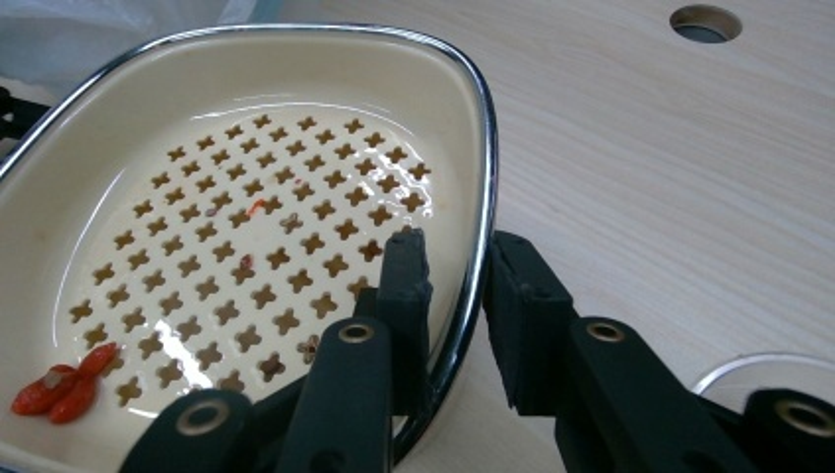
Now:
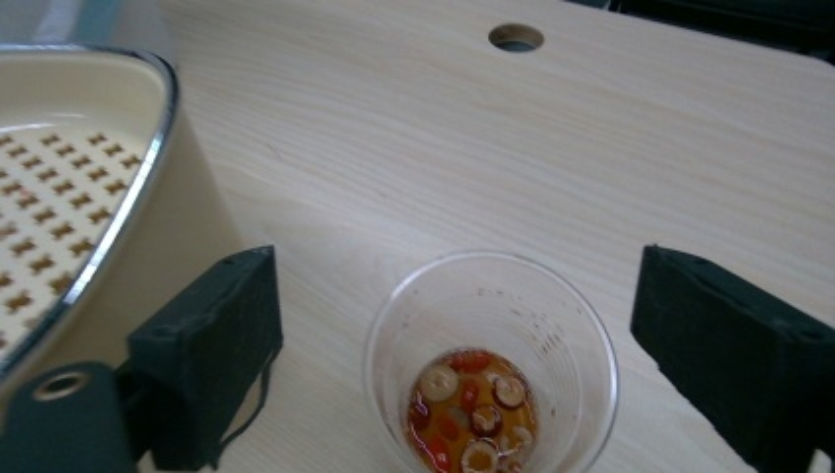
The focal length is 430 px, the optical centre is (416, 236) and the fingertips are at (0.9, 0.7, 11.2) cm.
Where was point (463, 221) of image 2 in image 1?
[649, 251]
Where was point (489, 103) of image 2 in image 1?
[675, 106]
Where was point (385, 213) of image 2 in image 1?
[557, 231]
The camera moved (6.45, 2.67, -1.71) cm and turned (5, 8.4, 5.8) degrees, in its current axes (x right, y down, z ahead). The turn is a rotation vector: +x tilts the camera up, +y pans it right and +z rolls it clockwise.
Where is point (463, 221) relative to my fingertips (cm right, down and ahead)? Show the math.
Match in image 1: (649, 251)
Lens distortion: small
Corrected for the turn = (649, 251) rotated by (-5, -8.4, -5.8) degrees = (576, 267)
Parallax in x = 576 - 463 = 113 px
Pixels from centre = 576 - 416 = 160 px
Depth = (focal length * move right - pixels from centre * move ahead) / parallax = (430 * 6.45 - 160 * (-1.71)) / 113 = (2773.5 - (-273.6)) / 113 = 3047.1 / 113 = 27.0 cm
Right of the camera = (x - centre x) * depth / focal length = (463 - 416) * 27.0 / 430 = 3.0 cm
Down from the camera = (y - centre y) * depth / focal length = (221 - 236) * 27.0 / 430 = -0.9 cm
Offset = (right, down, depth) - fingertips = (3.0, -0.9, 27.0) - (0.9, 0.7, 11.2) = (2.1, -1.6, 15.8) cm
Is that point where the fingertips would close? no
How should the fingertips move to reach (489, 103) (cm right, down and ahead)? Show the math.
Match in image 1: (675, 106)
Lens distortion: small
Corrected for the turn = (675, 106) rotated by (-5, -8.4, -5.8) degrees = (580, 133)
Parallax in x = 580 - 489 = 91 px
Pixels from centre = 580 - 416 = 164 px
Depth = (focal length * move right - pixels from centre * move ahead) / parallax = (430 * 6.45 - 164 * (-1.71)) / 91 = (2773.5 - (-280.44)) / 91 = 3053.94 / 91 = 33.6 cm
Right of the camera = (x - centre x) * depth / focal length = (489 - 416) * 33.6 / 430 = 5.7 cm
Down from the camera = (y - centre y) * depth / focal length = (103 - 236) * 33.6 / 430 = -10.4 cm
Offset = (right, down, depth) - fingertips = (5.7, -10.4, 33.6) - (0.9, 0.7, 11.2) = (4.8, -11.1, 22.4) cm
Is that point where the fingertips would close? no
